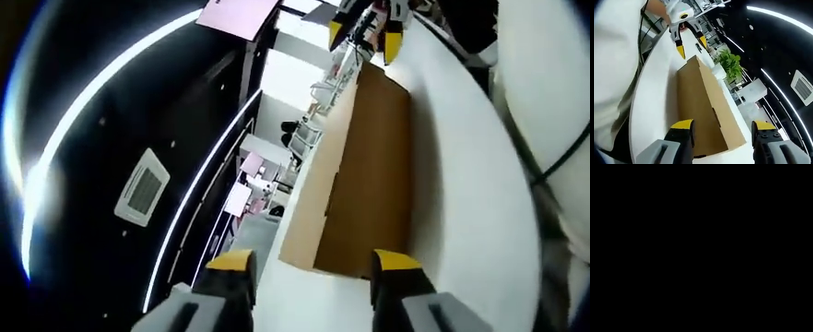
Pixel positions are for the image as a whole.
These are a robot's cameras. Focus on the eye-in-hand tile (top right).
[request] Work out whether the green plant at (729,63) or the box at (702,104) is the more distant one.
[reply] The green plant is farther.
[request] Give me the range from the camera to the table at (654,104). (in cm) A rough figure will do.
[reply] 17cm from the camera.
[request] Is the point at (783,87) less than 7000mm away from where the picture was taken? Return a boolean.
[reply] true
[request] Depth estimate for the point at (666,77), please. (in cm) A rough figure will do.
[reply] Estimated at 26cm.
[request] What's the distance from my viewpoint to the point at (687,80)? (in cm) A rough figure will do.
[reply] About 26cm from the camera.
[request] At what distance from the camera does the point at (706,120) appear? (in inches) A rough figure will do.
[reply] About 6in from the camera.
